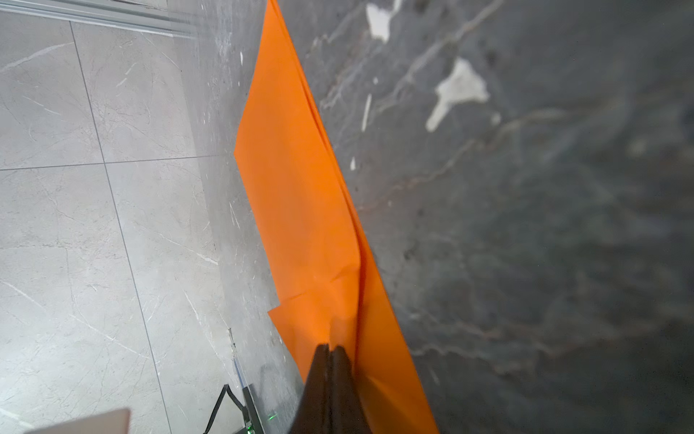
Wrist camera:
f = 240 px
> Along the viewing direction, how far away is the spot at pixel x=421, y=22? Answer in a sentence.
Its depth is about 43 millimeters.
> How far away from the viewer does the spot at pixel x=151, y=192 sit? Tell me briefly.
570 millimeters, roughly.
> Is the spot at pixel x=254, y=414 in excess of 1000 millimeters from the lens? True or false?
false
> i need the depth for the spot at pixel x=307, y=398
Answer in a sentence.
I'd say 67 millimeters.
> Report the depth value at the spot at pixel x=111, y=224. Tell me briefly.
537 millimeters or so.
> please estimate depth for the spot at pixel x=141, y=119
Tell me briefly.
Close to 554 millimeters.
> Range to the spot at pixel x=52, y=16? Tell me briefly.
Looks like 475 millimeters.
